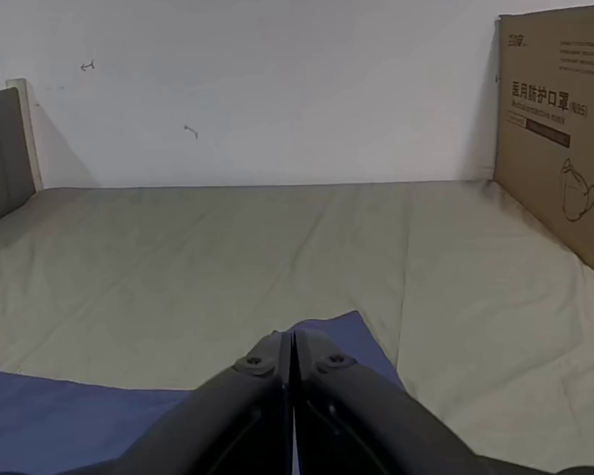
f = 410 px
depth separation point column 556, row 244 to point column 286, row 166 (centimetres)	43.8
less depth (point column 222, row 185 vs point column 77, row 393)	point column 77, row 393
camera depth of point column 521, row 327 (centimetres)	55.9
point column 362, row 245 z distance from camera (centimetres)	84.0
